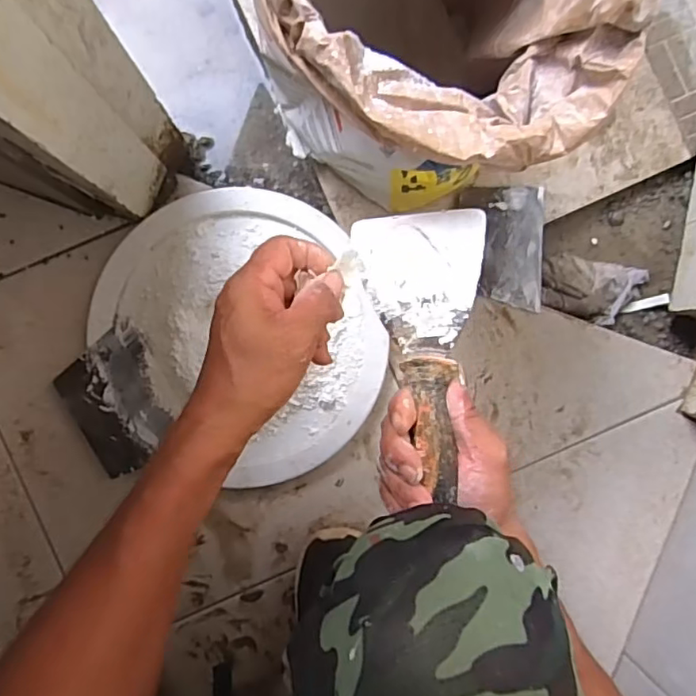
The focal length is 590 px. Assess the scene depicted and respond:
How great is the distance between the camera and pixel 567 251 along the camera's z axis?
0.698m

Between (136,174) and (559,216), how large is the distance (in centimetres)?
46.1

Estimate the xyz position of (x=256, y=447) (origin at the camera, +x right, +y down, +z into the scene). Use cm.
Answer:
(-9.6, 10.5, 62.2)

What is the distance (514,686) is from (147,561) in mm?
199

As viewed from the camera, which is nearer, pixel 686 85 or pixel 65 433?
pixel 65 433

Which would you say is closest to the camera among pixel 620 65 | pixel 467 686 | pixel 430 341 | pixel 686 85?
pixel 467 686

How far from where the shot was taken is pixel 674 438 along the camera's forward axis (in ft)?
2.128

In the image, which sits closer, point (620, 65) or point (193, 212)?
point (620, 65)

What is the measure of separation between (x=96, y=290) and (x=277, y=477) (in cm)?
26.9

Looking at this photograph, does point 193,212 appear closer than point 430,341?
No

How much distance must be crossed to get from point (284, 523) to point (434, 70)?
52.8 centimetres

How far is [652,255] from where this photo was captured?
711 millimetres

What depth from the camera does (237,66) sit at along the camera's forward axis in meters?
0.704

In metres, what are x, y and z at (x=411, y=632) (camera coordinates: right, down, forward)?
(0.024, 0.111, 0.230)

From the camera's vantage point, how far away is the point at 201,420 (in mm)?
336

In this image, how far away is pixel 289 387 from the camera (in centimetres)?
34.8

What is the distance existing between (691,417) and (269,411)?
1.720 feet

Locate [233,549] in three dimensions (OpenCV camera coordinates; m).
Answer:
(-0.123, 0.217, 0.634)

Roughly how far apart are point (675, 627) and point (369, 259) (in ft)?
1.656

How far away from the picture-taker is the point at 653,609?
637mm

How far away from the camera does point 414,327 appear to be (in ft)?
1.286

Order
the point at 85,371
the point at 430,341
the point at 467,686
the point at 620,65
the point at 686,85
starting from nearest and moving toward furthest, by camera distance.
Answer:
1. the point at 467,686
2. the point at 620,65
3. the point at 430,341
4. the point at 85,371
5. the point at 686,85

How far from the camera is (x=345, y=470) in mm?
634
